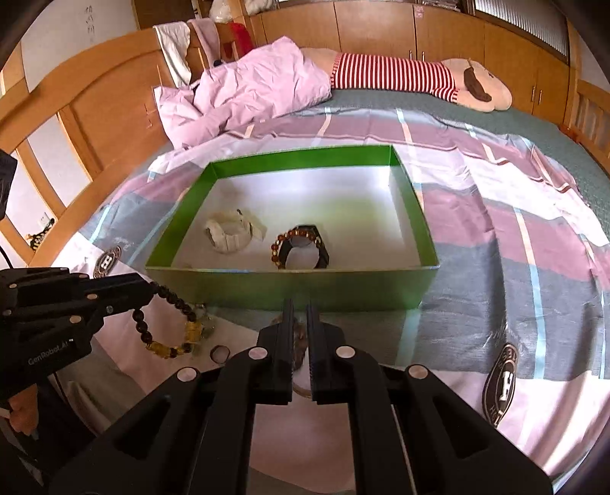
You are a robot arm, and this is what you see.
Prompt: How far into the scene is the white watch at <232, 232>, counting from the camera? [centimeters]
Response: 28.9

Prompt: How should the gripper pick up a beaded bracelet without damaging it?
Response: Pinch it gently across the beads and lift slowly so the string doesn't snap.

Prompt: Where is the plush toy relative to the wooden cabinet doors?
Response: It's lying on the bed in front of the cabinet doors.

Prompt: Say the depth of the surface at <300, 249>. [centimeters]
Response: 27.9

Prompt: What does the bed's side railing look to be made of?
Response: Wood

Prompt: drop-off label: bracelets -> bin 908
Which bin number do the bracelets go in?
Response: bin 908

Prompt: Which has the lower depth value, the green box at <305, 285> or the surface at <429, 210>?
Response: green box at <305, 285>

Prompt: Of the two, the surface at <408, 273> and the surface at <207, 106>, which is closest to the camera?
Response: surface at <408, 273>

